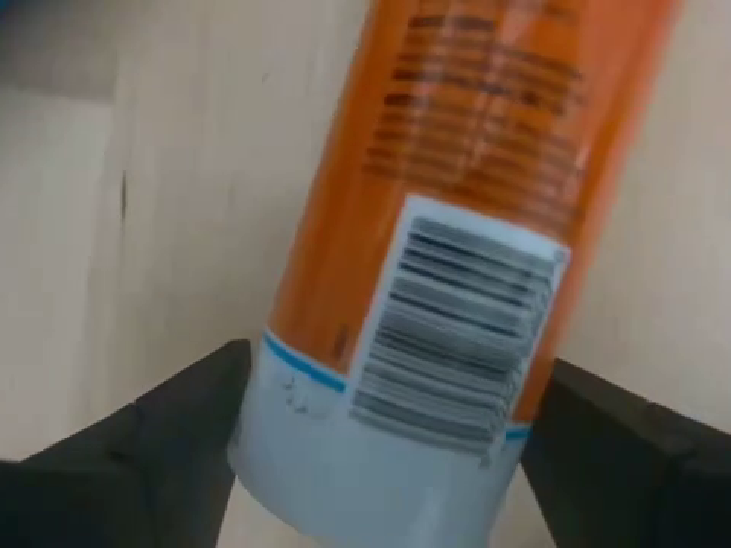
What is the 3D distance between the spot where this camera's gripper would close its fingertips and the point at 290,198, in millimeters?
41

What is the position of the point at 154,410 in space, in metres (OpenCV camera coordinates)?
(-0.030, 0.020, 0.069)

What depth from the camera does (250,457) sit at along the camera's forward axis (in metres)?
0.07

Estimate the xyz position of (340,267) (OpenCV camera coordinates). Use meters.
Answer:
(-0.003, -0.001, 0.065)

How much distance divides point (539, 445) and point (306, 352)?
4.9cm

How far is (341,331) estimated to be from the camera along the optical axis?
0.07m

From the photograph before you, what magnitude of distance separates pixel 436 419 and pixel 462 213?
27mm

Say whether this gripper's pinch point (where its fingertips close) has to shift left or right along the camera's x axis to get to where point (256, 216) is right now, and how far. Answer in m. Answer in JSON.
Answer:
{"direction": "left", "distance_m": 0.027}

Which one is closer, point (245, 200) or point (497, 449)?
point (497, 449)

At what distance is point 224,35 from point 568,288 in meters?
0.09

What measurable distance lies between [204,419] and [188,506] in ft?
0.04

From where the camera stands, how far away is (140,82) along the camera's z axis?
0.11 meters

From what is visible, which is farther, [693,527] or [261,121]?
[261,121]

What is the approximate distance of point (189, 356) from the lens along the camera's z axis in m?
0.11

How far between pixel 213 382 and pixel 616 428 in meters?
0.06

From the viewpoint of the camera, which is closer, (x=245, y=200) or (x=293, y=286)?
(x=293, y=286)

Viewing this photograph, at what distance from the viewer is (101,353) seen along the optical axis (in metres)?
0.11

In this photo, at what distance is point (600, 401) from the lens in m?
0.08

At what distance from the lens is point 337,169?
0.07 m

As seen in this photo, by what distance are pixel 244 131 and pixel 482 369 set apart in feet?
0.24

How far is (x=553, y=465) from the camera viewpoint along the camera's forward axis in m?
0.09

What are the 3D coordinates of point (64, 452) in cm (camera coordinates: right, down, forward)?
(-3.6, 2.1, 5.6)

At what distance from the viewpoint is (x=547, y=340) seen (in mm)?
70

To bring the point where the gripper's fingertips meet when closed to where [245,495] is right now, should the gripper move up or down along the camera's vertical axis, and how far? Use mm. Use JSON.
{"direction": "down", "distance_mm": 33}

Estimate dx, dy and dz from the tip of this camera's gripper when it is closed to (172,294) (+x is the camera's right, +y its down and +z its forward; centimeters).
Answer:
(-4.7, -1.4, 0.0)
